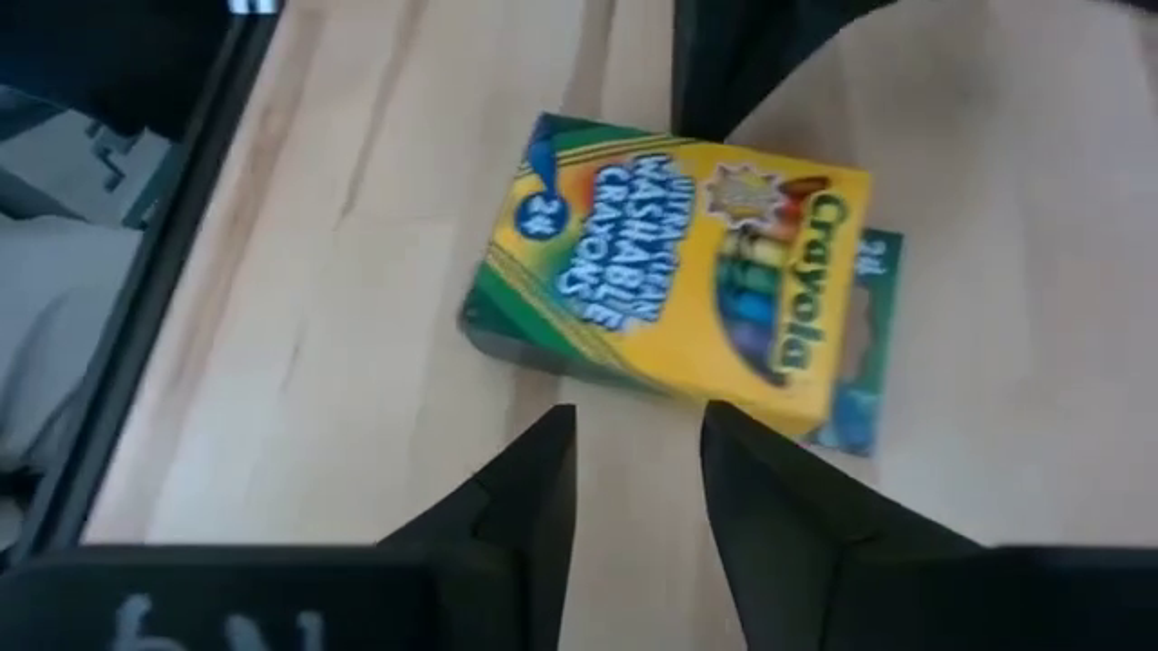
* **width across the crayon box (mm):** 94
